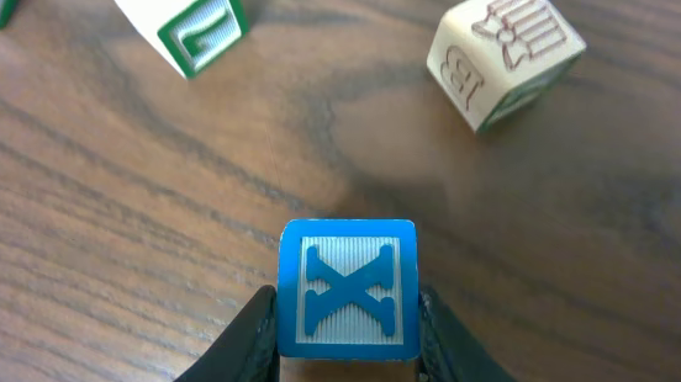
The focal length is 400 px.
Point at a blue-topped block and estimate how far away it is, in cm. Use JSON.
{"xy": [348, 259], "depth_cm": 8.8}
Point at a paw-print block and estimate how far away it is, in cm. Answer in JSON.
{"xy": [507, 44], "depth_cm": 11.1}
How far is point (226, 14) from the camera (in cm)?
13.3
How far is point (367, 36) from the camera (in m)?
0.146
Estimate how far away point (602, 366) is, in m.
0.115
